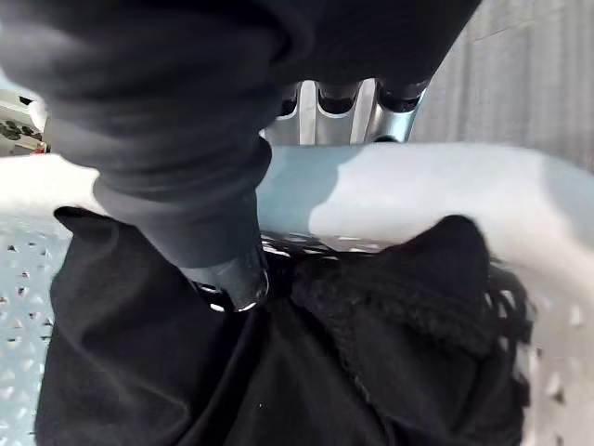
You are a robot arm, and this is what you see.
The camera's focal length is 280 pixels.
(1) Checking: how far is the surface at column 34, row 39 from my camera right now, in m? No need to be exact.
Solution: About 0.04 m from the camera.
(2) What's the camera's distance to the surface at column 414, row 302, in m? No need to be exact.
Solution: Approximately 0.07 m.
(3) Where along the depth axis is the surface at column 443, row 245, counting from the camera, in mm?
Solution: 70 mm, roughly.
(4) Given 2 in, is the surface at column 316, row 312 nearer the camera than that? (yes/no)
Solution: no
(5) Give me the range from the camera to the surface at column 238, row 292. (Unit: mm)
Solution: Close to 92 mm.
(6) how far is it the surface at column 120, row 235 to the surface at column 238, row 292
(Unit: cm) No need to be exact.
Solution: ~5 cm
